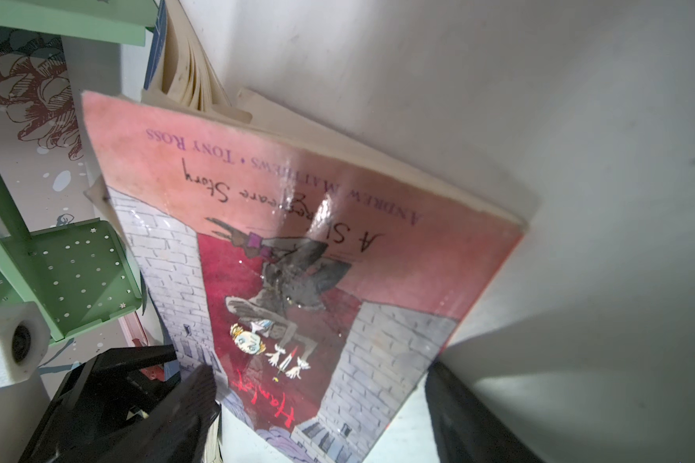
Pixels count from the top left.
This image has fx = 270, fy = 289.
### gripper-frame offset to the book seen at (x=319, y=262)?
1 millimetre left / 37 millimetres up / 13 millimetres forward.

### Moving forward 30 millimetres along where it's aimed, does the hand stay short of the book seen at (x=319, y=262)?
No.

